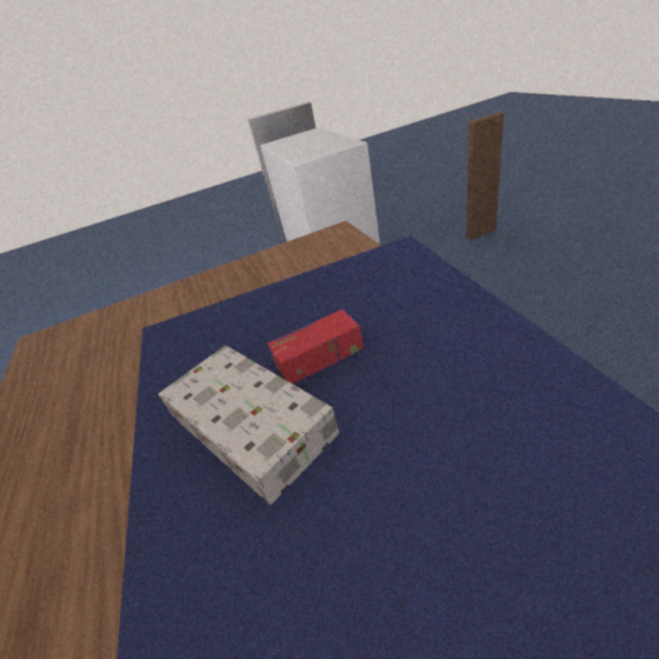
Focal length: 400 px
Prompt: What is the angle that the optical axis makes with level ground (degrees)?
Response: ~37°

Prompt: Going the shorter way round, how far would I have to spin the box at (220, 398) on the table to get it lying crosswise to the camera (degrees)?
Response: ~42°

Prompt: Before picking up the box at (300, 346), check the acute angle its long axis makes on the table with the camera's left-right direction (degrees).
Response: ~27°

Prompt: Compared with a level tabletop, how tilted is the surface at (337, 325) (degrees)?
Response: ~0°

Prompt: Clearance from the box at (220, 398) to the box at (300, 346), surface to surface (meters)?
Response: ~0.015 metres

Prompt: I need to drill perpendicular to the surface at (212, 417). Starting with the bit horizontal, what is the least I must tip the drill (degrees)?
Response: ~90°

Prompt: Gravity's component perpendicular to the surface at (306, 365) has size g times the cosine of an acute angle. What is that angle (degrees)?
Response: ~90°

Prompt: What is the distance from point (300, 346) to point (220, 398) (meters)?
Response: ~0.099 metres

